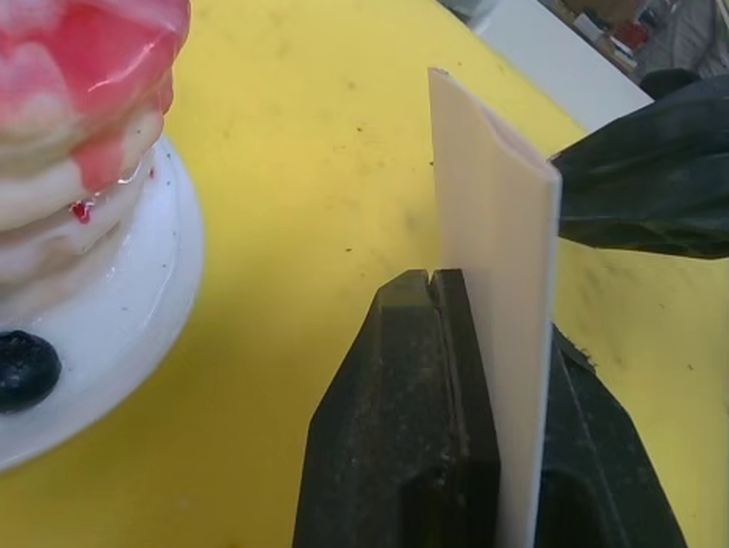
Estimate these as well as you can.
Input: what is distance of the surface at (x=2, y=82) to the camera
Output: 0.08 m.
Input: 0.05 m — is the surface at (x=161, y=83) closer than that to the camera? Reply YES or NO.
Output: NO.
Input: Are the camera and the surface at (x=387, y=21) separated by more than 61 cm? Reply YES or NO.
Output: NO.
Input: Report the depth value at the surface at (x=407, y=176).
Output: 0.22 m.
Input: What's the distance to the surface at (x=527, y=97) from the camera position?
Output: 0.33 m.
